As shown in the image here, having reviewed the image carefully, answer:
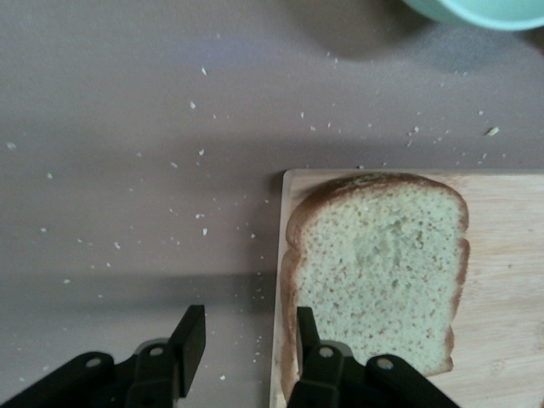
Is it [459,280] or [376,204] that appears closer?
[376,204]

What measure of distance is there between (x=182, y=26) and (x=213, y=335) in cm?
17.6

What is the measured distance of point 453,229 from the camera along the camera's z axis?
0.594 ft

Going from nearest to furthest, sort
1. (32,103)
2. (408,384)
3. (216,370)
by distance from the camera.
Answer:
(408,384) < (32,103) < (216,370)

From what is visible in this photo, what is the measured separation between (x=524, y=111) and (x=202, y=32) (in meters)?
0.20

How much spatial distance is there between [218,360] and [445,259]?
157mm

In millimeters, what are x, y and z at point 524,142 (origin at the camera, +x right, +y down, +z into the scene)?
(160, -40, 208)

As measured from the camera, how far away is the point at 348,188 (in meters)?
0.16

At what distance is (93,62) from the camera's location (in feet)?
0.49

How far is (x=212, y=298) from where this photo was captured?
201mm

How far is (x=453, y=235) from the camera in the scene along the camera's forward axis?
0.18 m

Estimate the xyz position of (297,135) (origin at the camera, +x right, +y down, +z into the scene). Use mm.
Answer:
(13, -38, 178)

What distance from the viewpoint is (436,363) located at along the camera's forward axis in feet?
0.70

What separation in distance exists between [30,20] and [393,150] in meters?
0.19

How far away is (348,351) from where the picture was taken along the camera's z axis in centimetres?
13.1

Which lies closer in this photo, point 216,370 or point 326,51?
point 326,51

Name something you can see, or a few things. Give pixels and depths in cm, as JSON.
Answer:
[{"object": "wooden cutting board", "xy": [501, 256], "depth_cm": 21.8}]

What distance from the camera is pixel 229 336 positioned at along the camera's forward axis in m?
0.21
